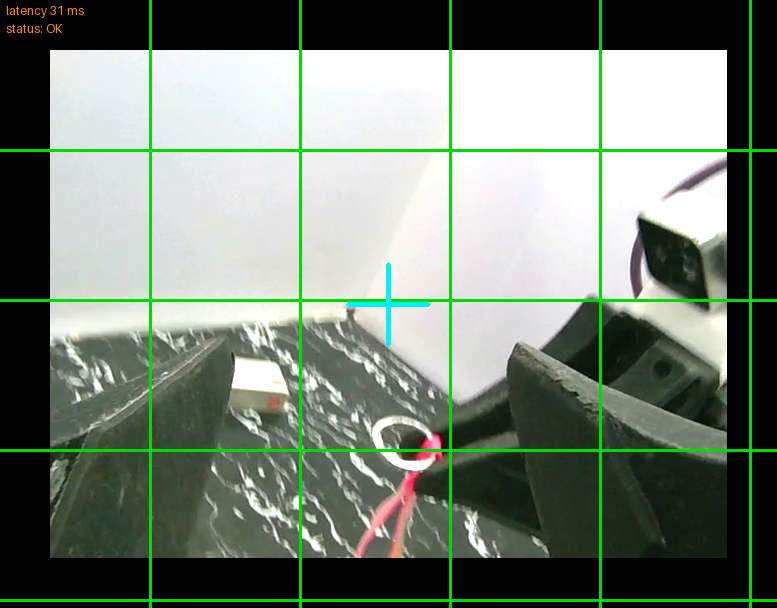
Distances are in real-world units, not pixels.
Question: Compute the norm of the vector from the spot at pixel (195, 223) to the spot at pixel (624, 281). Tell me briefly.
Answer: roughly 60 centimeters

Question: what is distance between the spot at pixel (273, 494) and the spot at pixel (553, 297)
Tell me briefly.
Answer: ~52 centimeters

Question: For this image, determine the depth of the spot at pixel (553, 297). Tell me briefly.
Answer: About 78 centimeters.

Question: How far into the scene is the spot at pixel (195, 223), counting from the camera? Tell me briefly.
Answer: The spot at pixel (195, 223) sits about 63 centimeters away.

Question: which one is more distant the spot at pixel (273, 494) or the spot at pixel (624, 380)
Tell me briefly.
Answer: The spot at pixel (273, 494) lies farther out.

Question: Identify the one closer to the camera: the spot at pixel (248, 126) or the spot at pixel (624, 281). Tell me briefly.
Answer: The spot at pixel (248, 126), I think.

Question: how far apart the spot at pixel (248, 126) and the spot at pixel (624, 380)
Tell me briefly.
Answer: My estimate is 56 centimeters.

